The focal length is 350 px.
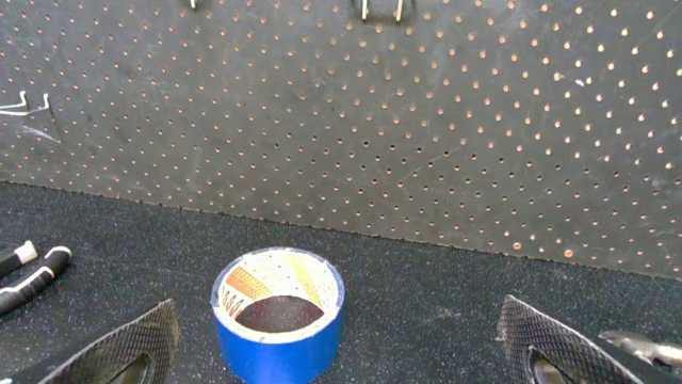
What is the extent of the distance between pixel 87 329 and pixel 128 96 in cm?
22.8

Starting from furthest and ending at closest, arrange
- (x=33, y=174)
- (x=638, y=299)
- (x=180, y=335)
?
(x=33, y=174) > (x=638, y=299) > (x=180, y=335)

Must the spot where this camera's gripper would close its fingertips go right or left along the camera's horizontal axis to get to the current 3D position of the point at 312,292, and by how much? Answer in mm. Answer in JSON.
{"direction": "left", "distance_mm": 22}

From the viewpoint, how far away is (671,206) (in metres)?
0.320

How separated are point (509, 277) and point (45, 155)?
1.752ft

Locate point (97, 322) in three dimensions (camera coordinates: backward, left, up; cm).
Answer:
(-26.8, 18.7, -9.9)

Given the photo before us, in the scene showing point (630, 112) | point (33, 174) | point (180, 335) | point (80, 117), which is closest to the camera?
point (180, 335)

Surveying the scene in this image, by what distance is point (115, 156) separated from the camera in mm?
393

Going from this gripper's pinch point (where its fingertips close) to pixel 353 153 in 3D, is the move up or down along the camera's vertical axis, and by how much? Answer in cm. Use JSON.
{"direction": "up", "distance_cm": 7.3}

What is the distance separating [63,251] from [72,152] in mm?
139

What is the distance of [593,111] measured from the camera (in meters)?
0.296

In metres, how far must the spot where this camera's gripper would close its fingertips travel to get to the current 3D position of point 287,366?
0.146

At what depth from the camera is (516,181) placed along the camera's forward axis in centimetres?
33.4

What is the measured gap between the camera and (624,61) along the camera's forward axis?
0.277 meters

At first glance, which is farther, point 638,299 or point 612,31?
point 638,299

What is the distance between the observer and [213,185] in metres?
0.390

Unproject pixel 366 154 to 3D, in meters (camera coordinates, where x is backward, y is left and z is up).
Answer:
(-0.347, -0.027, 0.041)

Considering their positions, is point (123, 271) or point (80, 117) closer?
point (123, 271)

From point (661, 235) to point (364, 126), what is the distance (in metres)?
0.304

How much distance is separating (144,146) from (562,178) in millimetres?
429

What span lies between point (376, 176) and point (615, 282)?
0.260 m

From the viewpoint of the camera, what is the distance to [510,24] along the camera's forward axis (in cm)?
27.8

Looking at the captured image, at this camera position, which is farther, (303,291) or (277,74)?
(277,74)

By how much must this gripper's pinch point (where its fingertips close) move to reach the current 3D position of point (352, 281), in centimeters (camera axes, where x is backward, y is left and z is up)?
(-22.6, -1.2, -4.9)

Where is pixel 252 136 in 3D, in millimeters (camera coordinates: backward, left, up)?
(-358, 89, 61)

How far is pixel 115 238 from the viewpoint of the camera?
35.5cm

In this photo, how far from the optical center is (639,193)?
32.0cm
